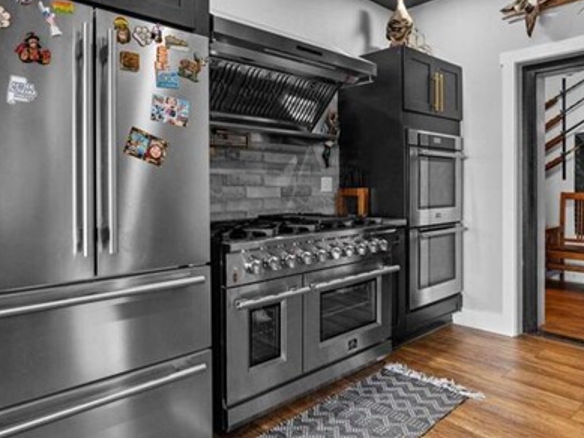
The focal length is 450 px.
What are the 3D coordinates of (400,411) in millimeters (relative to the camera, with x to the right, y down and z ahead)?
(572, 1005, 2460)

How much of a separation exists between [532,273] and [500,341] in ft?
1.96

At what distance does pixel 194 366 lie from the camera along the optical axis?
6.56 feet

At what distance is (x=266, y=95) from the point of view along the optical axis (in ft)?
9.78

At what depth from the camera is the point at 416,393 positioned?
8.69 ft

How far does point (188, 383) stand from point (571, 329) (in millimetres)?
3155

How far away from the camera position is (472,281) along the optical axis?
3.84 metres

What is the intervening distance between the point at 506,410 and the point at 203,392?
1596 mm

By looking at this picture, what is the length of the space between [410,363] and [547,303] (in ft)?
6.97

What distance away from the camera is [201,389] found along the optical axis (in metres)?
2.03

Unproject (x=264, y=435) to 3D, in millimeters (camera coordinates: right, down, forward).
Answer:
(-125, 1029, 2271)

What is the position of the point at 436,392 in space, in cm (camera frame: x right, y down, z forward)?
(83, 98, 266)

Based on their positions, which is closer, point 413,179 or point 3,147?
point 3,147

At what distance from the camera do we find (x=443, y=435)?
2.23 meters

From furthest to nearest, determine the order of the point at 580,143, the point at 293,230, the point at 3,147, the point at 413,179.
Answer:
1. the point at 580,143
2. the point at 413,179
3. the point at 293,230
4. the point at 3,147

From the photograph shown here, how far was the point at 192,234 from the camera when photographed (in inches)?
76.9

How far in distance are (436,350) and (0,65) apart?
122 inches

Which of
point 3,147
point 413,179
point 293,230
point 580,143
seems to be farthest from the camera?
point 580,143

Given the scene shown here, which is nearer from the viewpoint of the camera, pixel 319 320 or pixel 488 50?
pixel 319 320

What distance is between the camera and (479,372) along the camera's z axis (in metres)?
2.93

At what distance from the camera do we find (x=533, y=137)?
3.51 m

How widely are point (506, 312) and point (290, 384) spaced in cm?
205

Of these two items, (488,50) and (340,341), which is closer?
(340,341)
